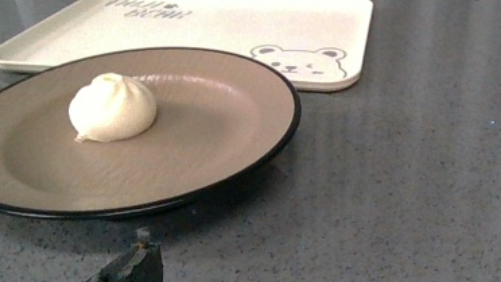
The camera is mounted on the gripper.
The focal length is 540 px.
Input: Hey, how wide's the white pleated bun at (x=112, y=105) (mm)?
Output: 58 mm
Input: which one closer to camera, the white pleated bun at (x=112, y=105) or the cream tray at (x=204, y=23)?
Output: The white pleated bun
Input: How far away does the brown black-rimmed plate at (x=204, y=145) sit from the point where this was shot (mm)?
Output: 374 mm
